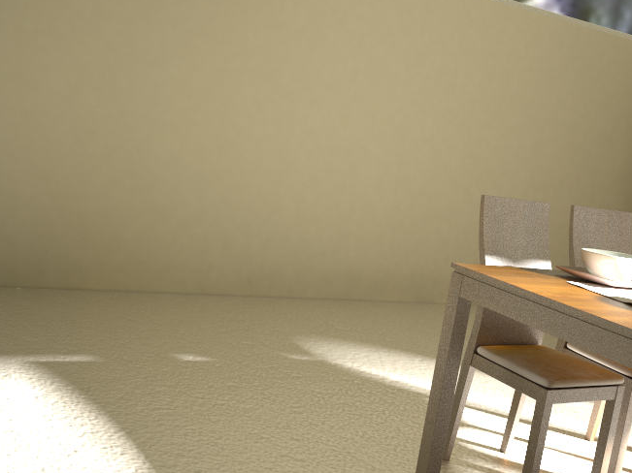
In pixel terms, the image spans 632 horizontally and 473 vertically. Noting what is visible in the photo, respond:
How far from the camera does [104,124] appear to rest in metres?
4.87

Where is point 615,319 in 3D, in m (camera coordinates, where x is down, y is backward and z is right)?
(0.23, -2.32, 0.82)

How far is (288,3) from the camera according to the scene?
5.24m

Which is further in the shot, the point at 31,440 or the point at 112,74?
the point at 112,74

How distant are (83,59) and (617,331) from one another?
136 inches

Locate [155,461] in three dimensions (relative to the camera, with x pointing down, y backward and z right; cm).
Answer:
(74, -287, -52)

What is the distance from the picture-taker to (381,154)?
5773mm

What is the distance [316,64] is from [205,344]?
2047mm

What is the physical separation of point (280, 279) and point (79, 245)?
4.29 feet

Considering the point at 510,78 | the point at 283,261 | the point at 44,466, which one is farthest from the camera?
the point at 510,78

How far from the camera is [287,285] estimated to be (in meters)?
5.64

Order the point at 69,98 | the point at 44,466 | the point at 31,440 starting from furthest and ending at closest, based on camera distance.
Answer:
1. the point at 69,98
2. the point at 31,440
3. the point at 44,466

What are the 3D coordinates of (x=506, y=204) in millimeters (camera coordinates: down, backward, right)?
(-123, -3214, 717)

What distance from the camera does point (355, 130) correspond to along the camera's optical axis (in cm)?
565

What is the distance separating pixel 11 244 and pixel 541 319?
324cm

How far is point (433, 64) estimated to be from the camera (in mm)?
5828

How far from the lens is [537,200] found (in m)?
6.52

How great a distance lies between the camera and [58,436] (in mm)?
2949

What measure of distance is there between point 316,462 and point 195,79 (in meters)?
2.74

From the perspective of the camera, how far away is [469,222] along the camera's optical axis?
246 inches

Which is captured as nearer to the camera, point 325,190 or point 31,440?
point 31,440

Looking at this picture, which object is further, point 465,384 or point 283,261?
point 283,261

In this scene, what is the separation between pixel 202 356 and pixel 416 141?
2489 mm
